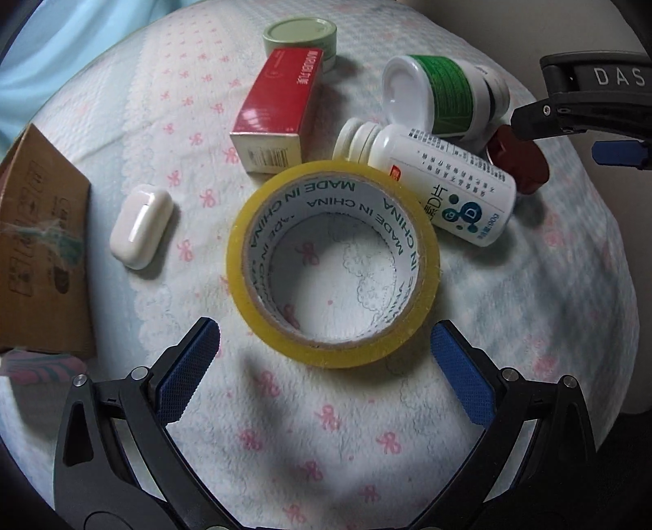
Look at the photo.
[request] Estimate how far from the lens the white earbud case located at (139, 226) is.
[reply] That's 0.113 m.
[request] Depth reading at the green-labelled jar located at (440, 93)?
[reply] Approximately 0.115 m.
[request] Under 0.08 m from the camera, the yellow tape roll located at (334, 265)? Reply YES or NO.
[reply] NO
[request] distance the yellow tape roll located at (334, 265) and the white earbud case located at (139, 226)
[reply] Around 0.112 m.
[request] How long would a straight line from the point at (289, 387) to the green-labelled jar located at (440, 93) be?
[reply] Straight line: 0.175 m.
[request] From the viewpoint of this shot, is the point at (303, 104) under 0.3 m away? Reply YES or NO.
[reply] YES
